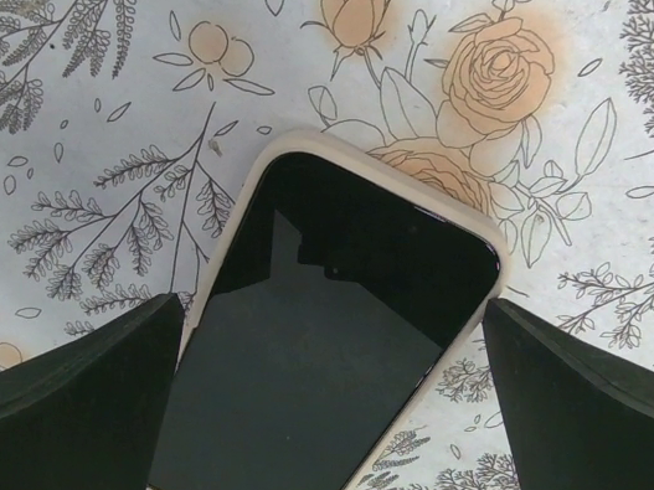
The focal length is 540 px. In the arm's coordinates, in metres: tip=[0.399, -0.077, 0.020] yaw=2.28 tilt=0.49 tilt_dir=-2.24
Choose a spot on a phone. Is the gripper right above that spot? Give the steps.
Phone: pixel (356, 271)
Where the gripper would land: (336, 299)
Gap right in the image ≈ 0.006 m
Gap up in the image ≈ 0.010 m
Image right, in the arm's axes = (cos(yaw), sin(yaw)) = (cos(2.28), sin(2.28)) = (-0.651, 0.759)
Image up, in the arm's axes = (-sin(yaw), cos(yaw)) = (-0.759, -0.651)
Move = gap right * image right + gap up * image up = 0.006 * (-0.651, 0.759) + 0.010 * (-0.759, -0.651) = (-0.011, -0.002) m
Goal = tip + move = (0.399, -0.077) + (-0.011, -0.002) = (0.388, -0.079) m
Length of the move = sqrt((-0.011)^2 + (-0.002)^2) = 0.011 m
Lined up (within 0.02 m)? 0.011 < 0.02, so yes
